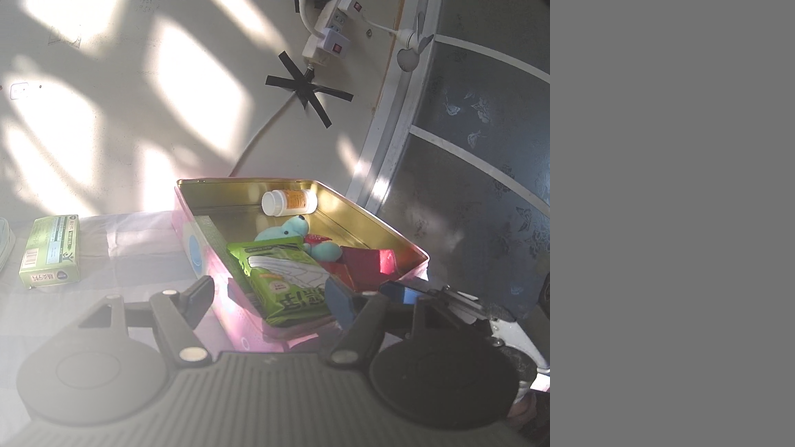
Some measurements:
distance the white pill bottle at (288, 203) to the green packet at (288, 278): 271 mm.
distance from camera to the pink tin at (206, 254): 264 mm.
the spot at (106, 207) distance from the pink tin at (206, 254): 251 mm.
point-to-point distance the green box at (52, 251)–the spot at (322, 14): 567 mm.
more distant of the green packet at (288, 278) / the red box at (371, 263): The red box.
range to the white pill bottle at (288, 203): 482 mm.
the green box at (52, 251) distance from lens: 229 mm.
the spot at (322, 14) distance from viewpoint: 351 mm.
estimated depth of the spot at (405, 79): 520 mm.
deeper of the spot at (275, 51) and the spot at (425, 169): The spot at (425, 169).
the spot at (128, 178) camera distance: 380 mm.
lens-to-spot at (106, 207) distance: 380 mm.
